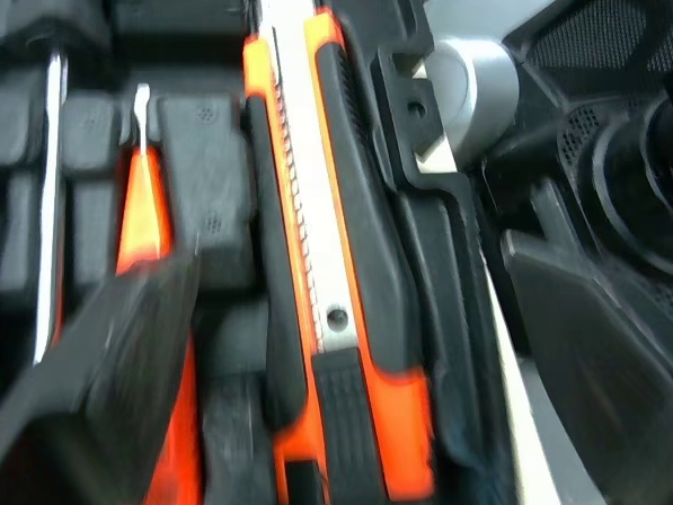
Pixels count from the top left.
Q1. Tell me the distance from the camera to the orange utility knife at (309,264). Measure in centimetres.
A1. about 11 centimetres

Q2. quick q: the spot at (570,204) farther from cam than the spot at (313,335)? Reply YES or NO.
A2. YES

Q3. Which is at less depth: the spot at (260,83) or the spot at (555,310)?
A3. the spot at (555,310)

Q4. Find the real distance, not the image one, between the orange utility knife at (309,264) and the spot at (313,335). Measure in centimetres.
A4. about 2 centimetres

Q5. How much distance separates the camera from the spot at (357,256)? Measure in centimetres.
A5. about 11 centimetres

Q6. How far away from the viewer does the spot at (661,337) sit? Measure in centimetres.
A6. about 6 centimetres

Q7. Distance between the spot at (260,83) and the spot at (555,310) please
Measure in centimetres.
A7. about 10 centimetres

